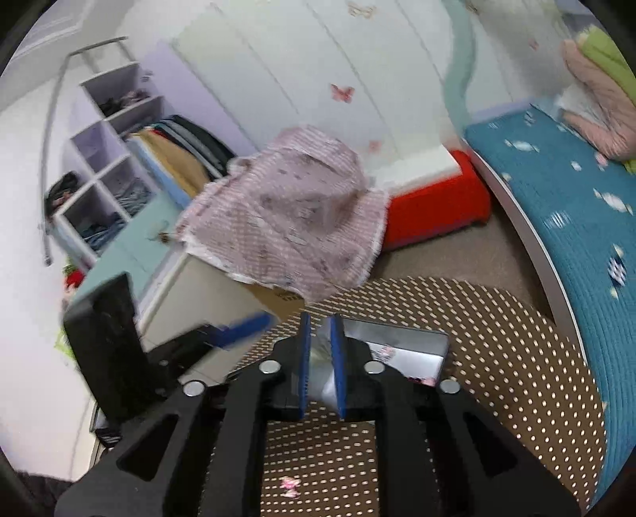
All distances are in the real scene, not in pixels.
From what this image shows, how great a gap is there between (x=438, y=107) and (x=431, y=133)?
165mm

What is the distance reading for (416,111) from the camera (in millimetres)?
1060

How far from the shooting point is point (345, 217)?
117.4cm

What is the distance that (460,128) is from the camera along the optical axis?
1024 millimetres

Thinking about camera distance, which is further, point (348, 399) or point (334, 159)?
point (334, 159)

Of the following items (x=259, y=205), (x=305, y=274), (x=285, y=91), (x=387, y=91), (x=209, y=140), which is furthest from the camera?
(x=209, y=140)

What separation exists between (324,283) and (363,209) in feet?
1.535

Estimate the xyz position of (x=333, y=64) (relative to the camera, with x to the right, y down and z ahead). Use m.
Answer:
(0.082, -0.995, 0.964)

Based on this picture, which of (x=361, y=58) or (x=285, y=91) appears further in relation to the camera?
(x=285, y=91)

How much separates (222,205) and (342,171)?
1.835 ft

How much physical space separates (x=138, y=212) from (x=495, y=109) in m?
1.889

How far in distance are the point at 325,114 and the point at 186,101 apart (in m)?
0.858

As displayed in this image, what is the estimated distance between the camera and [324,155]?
1.038 m

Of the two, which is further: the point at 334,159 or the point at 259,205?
the point at 334,159

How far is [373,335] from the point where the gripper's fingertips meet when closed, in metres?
0.118

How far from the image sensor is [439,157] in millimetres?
1068

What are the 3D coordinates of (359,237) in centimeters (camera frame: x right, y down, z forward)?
(19.9, -10.4, 115.1)

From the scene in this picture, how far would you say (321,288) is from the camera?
91.9cm

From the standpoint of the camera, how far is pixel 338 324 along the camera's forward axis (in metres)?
0.110

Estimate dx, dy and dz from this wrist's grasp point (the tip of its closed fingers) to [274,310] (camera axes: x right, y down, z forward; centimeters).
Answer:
(-23.1, 24.2, 116.3)

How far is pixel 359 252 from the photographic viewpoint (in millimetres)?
1095

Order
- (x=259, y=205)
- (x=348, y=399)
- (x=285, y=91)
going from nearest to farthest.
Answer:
(x=348, y=399)
(x=259, y=205)
(x=285, y=91)

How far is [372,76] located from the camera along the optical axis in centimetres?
97.6

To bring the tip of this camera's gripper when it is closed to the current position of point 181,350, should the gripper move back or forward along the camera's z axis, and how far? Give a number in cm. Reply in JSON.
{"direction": "forward", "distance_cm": 4.7}

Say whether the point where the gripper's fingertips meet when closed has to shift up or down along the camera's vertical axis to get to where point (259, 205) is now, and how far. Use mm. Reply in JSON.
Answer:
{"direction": "up", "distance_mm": 216}

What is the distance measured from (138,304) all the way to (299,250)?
0.708 m

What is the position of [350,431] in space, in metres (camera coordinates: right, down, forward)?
(0.036, 0.189, 0.219)
